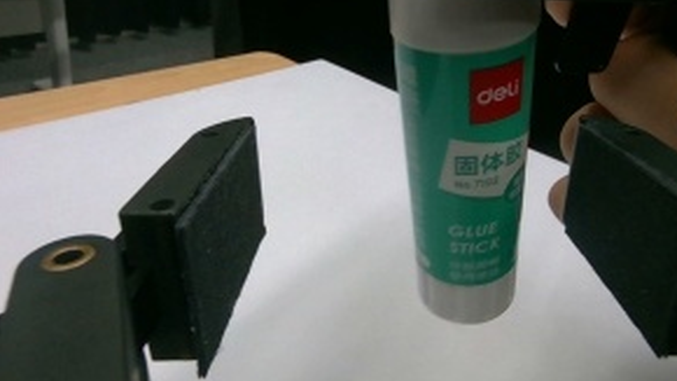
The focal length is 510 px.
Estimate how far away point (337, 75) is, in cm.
62.7
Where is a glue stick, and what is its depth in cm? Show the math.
Location: (465, 139)
Opposite edges: (403, 112), (531, 99)
Apparent size = √((531 − 403)² + (112 − 99)²) = 129 px
Actual size ≈ 2.4 cm
Depth = focal length × actual size ÷ apparent size = 510 × 2.4 ÷ 129 = 9.5 cm
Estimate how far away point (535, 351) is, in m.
0.28
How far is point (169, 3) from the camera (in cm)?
238.1
